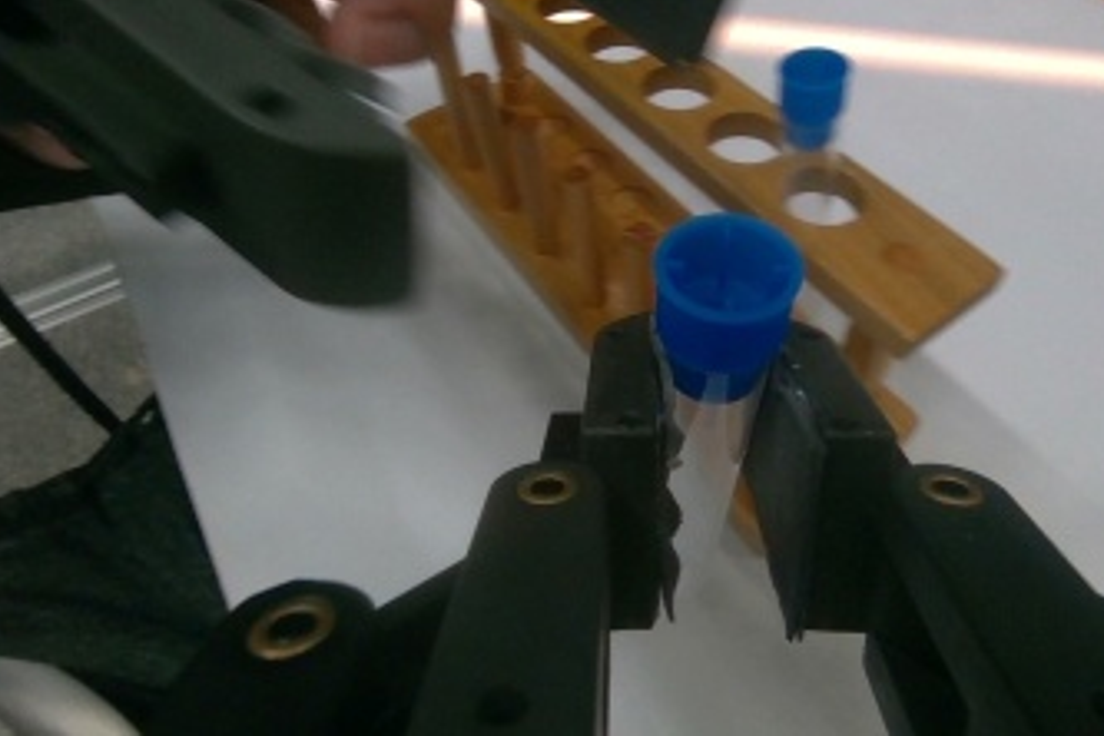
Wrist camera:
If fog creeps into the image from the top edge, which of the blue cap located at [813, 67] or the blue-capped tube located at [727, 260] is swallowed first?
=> The blue cap.
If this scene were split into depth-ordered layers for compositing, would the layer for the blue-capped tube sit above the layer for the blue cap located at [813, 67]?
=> Yes.
